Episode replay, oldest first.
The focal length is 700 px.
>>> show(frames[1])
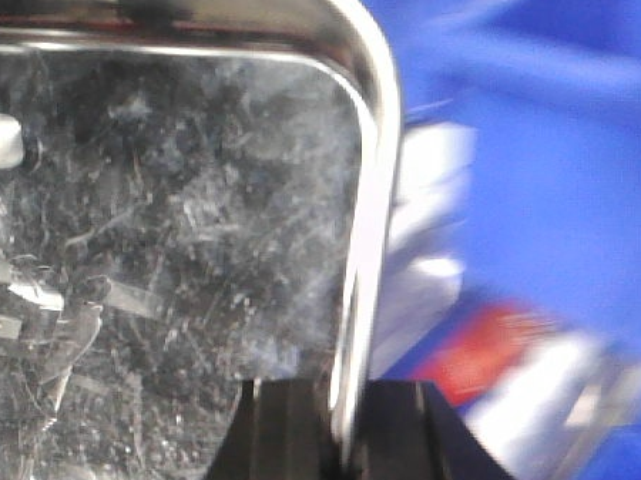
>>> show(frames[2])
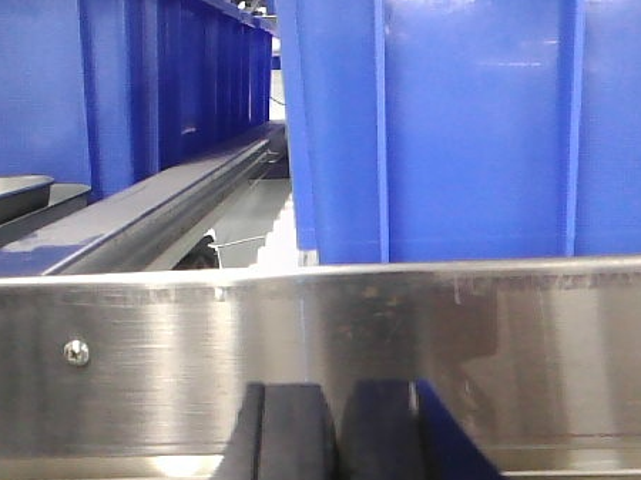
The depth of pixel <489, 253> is 25.2 cm.
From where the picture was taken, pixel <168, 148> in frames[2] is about 55.8 cm away.
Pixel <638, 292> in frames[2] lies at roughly 23.9 cm from the camera.
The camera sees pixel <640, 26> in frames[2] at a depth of 23.2 cm.
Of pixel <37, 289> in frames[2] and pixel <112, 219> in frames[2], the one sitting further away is pixel <112, 219> in frames[2].
